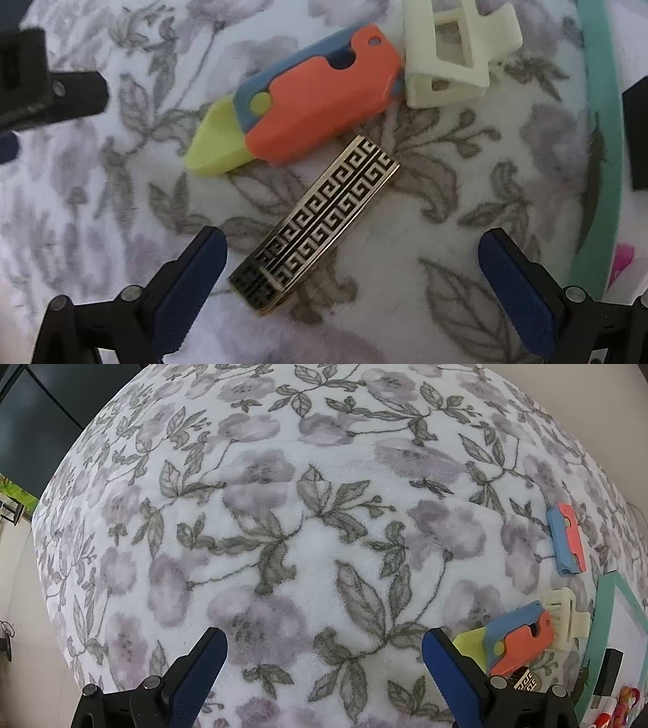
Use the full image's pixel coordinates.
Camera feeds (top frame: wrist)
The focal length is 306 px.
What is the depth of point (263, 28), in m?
0.15
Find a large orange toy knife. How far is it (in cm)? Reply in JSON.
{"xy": [315, 98], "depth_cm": 11.4}
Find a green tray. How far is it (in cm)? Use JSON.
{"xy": [598, 68], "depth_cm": 10.8}
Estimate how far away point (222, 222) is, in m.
0.12
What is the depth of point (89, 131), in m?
0.15
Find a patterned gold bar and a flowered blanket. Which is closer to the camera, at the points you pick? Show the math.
Patterned gold bar: pixel (315, 227), depth ≈ 10.5 cm
Flowered blanket: pixel (157, 28), depth ≈ 17.1 cm
Comparison: 10.5 < 17.1
Closer to the camera: patterned gold bar
